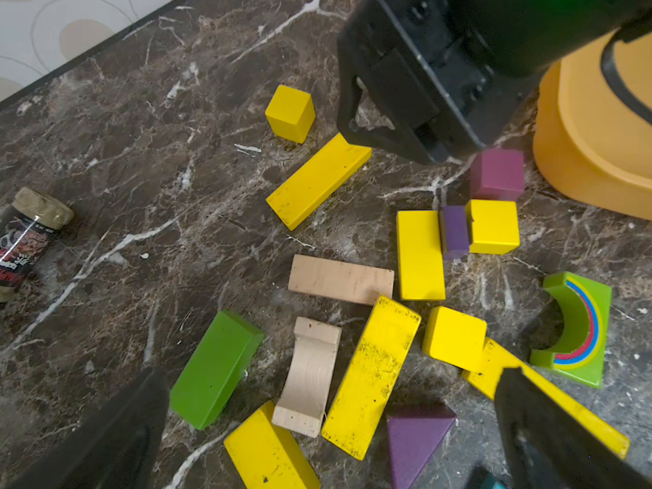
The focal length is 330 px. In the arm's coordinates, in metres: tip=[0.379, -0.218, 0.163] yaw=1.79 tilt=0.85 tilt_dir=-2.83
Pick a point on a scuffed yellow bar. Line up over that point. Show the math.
Scuffed yellow bar: at (370, 376)
Spot straight below the gripper: (352, 358)
Error right in the picture ~ 0.011 m
Error up in the picture ~ -0.010 m
Picture right, in the arm's axes = (cos(yaw), sin(yaw)) = (cos(1.79), sin(1.79)) = (-0.217, 0.976)
Picture up, in the arm's axes = (-sin(yaw), cos(yaw)) = (-0.976, -0.217)
Move = error right * picture right + error up * picture up = 0.011 * (-0.217, 0.976) + (-0.010) * (-0.976, -0.217) = (0.007, 0.013) m
Target = tip + move = (0.379, -0.218) + (0.007, 0.013) = (0.386, -0.205) m
Distance to move = sqrt(0.007**2 + 0.013**2) = 0.015 m
Lined up before the move (within 0.02 m)? 0.015 < 0.02, so yes
